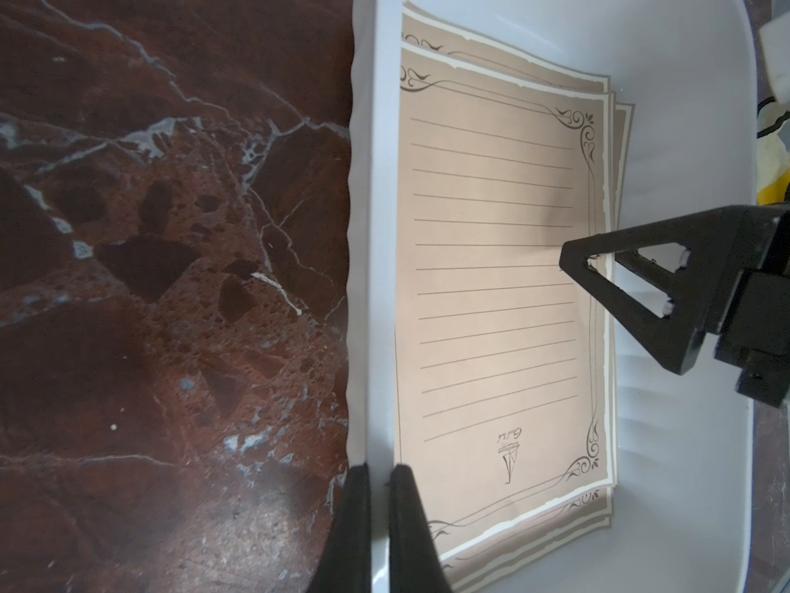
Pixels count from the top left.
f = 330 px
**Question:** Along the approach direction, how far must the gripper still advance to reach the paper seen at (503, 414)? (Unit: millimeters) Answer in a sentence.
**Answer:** In the pointing direction, the distance still to close between the jaws and the paper seen at (503, 414) is 82 millimeters.

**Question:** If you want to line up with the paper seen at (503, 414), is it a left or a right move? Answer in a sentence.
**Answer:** The lateral correction needed for the paper seen at (503, 414) is to the right.

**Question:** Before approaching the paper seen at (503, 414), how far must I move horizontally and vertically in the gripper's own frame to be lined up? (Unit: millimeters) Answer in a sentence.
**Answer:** The alignment correction needed for the paper seen at (503, 414) in the tool frame is 72 millimeters to the right and 59 millimeters down.

